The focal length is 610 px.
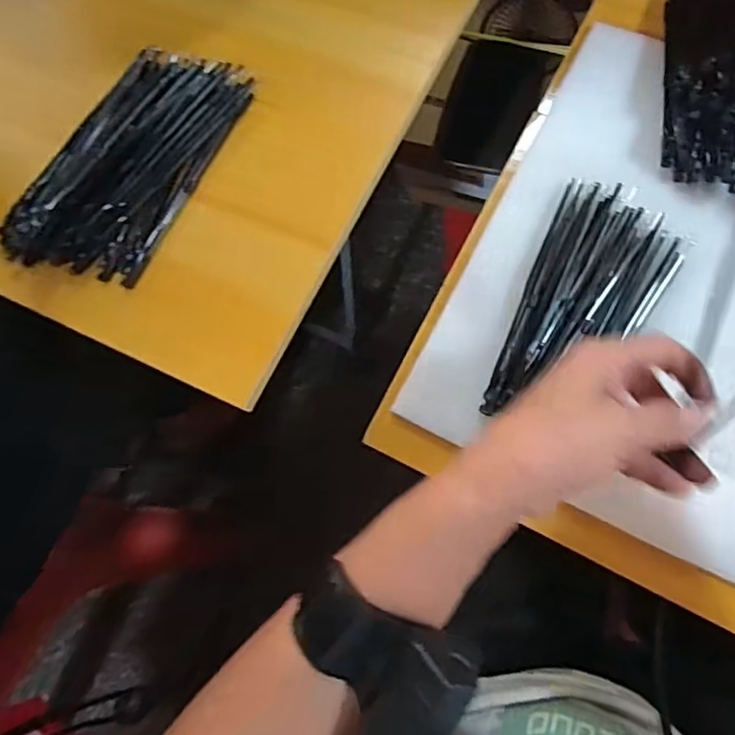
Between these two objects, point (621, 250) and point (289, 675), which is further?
point (621, 250)

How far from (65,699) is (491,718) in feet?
3.213

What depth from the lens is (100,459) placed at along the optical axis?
47.32 inches

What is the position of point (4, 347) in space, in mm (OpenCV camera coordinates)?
(-462, -42, 929)

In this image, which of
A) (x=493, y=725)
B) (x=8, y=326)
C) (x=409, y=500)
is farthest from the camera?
(x=8, y=326)

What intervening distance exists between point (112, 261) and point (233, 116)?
6.19 inches

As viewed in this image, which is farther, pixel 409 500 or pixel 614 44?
pixel 614 44

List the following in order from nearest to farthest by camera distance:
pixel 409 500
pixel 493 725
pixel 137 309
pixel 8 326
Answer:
pixel 409 500
pixel 493 725
pixel 137 309
pixel 8 326

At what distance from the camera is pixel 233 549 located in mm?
1229

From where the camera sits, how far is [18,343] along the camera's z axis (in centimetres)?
94.7

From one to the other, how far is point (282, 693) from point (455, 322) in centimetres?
25.6

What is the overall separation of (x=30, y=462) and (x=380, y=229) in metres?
0.658

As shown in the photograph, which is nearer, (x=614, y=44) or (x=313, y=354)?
(x=614, y=44)

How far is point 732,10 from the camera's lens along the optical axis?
442mm

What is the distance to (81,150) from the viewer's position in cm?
56.6

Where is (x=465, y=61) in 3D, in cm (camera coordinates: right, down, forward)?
(11.4, -35.8, 65.0)

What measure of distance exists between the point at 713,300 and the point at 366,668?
0.333 m

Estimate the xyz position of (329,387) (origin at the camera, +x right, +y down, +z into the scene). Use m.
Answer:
(-0.057, 0.025, 1.234)

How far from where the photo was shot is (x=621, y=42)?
1.581 feet

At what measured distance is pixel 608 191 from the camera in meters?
0.451

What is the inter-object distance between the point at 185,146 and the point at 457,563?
0.415 m

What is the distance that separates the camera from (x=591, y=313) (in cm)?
43.3

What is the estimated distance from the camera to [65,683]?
1200mm
